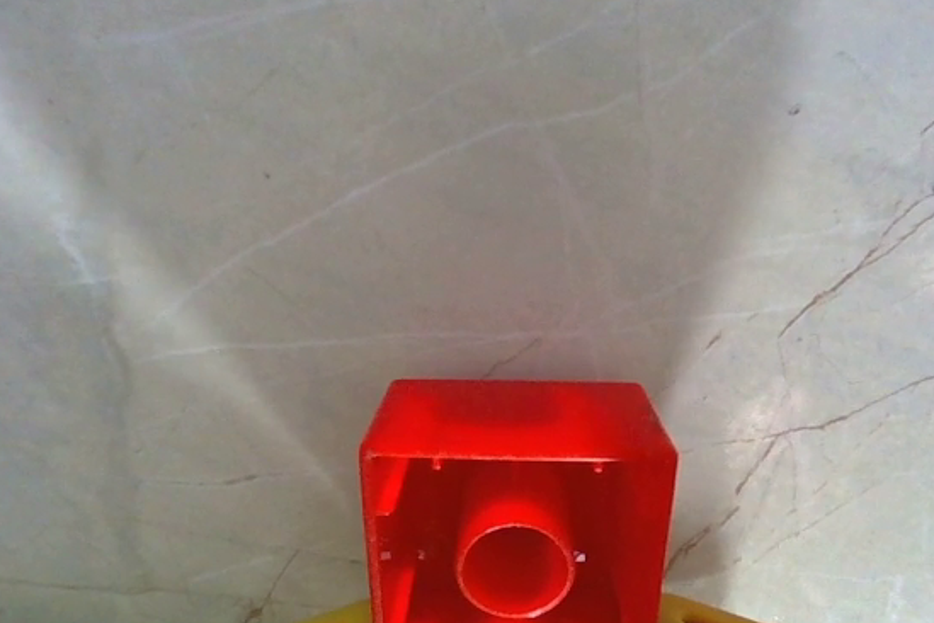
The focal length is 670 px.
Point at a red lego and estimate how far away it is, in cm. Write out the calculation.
Position in the image: (518, 497)
Endpoints: (371, 583), (660, 583)
Apparent size = 660 − 371 = 289 px
Physical size ≈ 3.1 cm
Distance from the camera = focal length × physical size ÷ apparent size = 670 × 3.1 ÷ 289 = 7.2 cm
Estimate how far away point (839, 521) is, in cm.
9.8
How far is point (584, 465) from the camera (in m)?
0.075
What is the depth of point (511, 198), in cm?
8.2
